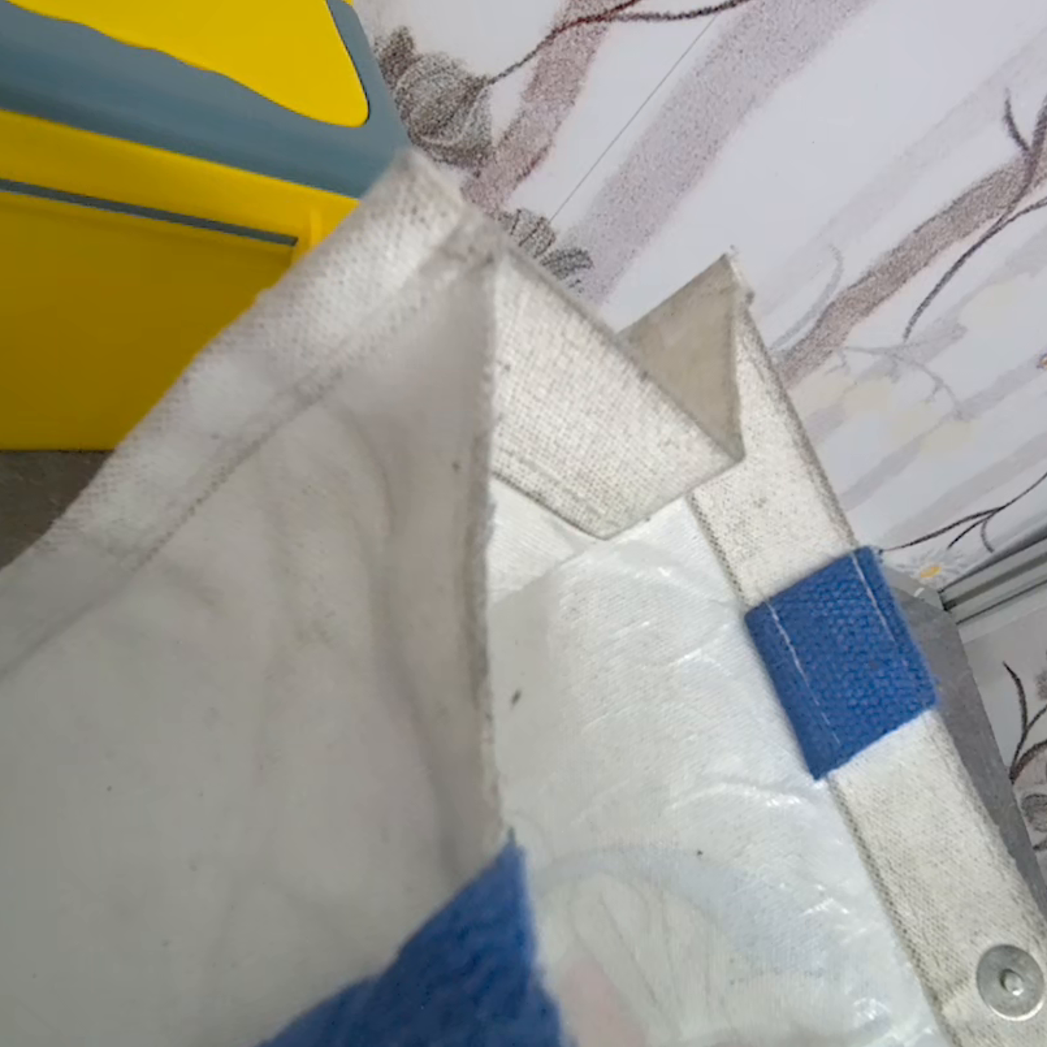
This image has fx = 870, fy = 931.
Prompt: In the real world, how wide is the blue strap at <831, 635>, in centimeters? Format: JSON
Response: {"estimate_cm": 3.5}

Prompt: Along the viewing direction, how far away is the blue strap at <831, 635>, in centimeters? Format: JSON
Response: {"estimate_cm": 20.7}

